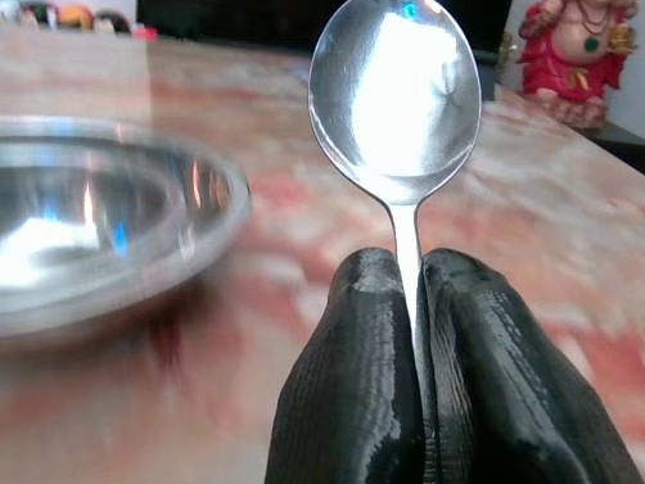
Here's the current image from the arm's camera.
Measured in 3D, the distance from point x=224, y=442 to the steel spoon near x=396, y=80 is 12.5 cm.
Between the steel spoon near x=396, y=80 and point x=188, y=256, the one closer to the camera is the steel spoon near x=396, y=80.
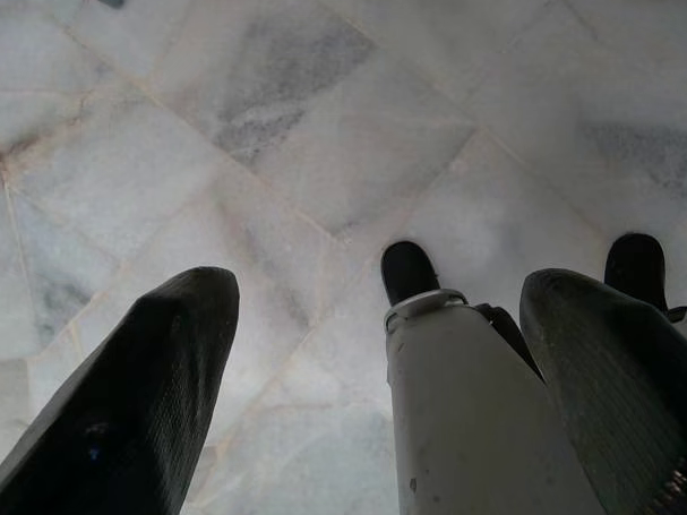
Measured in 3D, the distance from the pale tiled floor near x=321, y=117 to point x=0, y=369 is 64.7 cm.
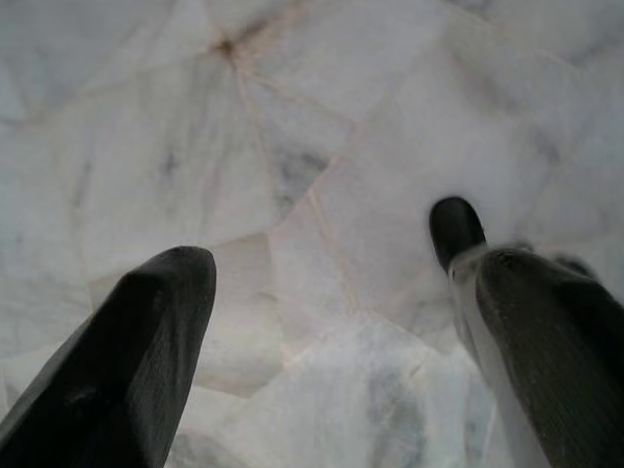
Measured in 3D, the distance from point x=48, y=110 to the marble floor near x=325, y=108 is 57.3 cm.
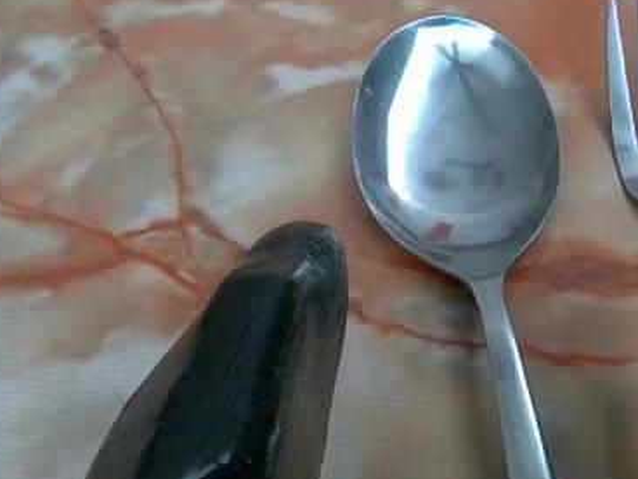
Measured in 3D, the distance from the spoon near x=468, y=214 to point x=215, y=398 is 7.8 cm.
